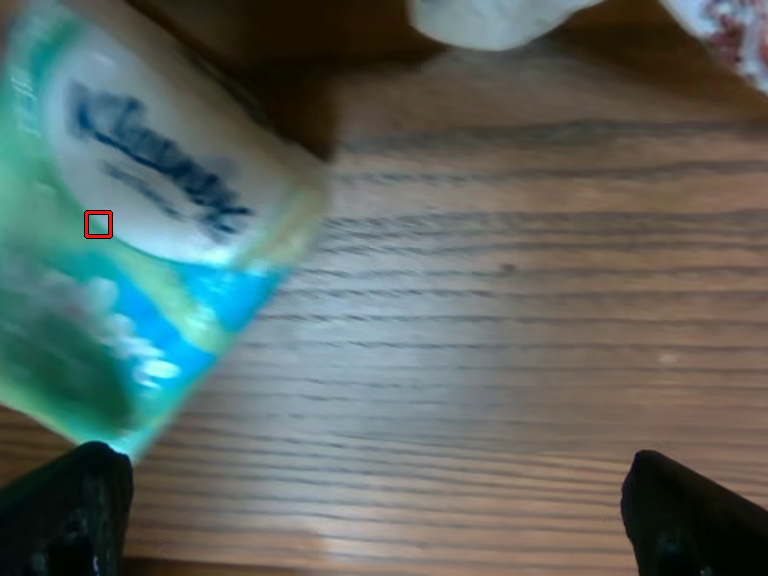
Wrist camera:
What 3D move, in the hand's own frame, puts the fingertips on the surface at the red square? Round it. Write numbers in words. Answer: two inches left; two inches up; zero inches forward
